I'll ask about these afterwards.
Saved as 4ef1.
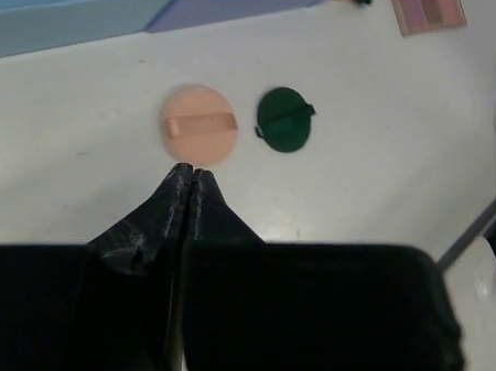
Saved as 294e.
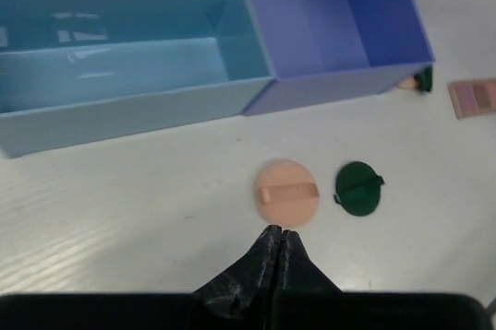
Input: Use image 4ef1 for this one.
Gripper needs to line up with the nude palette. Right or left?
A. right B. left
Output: A. right
